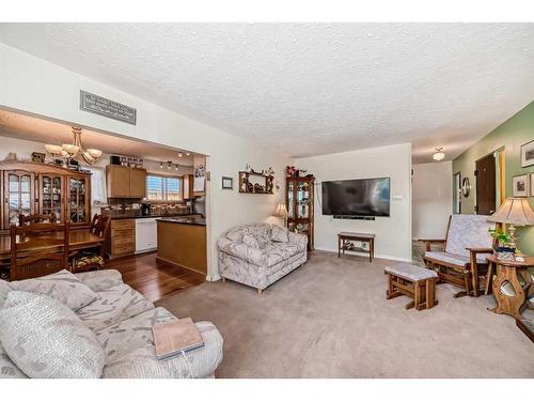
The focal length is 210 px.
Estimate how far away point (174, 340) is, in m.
1.052
